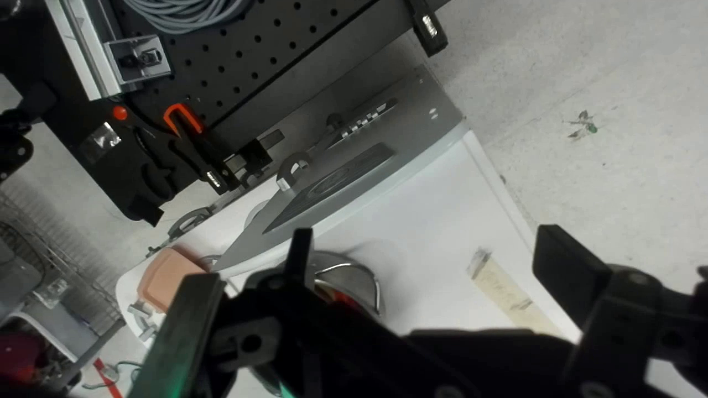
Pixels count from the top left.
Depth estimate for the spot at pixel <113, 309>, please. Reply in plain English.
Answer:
Its depth is about 54.7 inches.
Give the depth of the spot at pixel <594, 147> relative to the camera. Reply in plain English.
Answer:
40.9 inches, roughly.
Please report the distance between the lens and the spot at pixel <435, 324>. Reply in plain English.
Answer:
Around 14.1 inches.
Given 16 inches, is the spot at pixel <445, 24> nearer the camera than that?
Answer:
No.
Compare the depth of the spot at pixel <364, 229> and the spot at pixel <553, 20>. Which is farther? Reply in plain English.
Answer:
I'd go with the spot at pixel <553, 20>.
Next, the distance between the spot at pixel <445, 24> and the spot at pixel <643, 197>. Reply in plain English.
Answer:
It's about 27.0 inches.
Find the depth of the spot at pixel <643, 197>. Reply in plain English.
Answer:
Looks like 41.9 inches.
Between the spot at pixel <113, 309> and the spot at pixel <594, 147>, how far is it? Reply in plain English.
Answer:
Approximately 61.5 inches.
